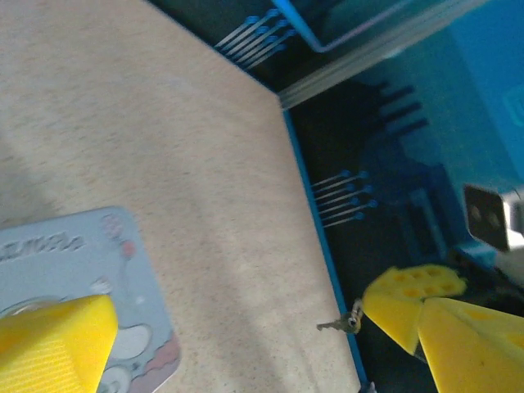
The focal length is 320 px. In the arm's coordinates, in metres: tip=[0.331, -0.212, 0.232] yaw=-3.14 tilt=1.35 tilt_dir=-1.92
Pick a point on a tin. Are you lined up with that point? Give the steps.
Tin: at (98, 254)
Spot straight below the gripper: left of the picture
Gap right in the picture: about 0.012 m
Gap up in the picture: about 0.069 m
Picture right, in the arm's axes = (cos(yaw), sin(yaw)) = (cos(-3.14), sin(-3.14)) = (-1.000, -0.002)
Picture up, in the arm's axes = (-sin(yaw), cos(yaw)) = (0.002, -1.000)
Move = gap right * picture right + gap up * picture up = 0.012 * (-1.000, -0.002) + 0.069 * (0.002, -1.000) = (-0.012, -0.069) m
Goal = tip + move = (0.331, -0.212) + (-0.012, -0.069) = (0.319, -0.281) m
Length of the move = sqrt((-0.012)^2 + (-0.069)^2) = 0.070 m
Lined up (within 0.02 m)? 0.070 >= 0.02, so no
